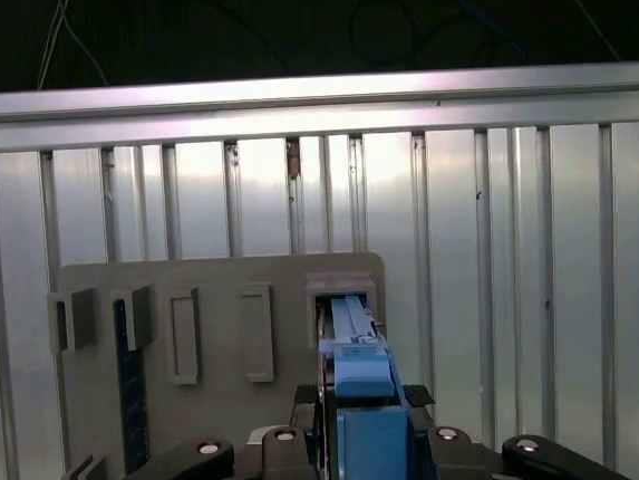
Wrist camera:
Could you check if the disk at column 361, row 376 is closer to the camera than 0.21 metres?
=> Yes.
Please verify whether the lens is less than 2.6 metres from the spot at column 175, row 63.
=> Yes.
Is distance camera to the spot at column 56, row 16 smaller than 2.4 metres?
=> Yes.
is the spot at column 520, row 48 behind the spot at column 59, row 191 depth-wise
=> Yes.
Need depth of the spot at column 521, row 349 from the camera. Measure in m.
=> 0.286
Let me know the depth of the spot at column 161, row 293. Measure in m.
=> 0.280
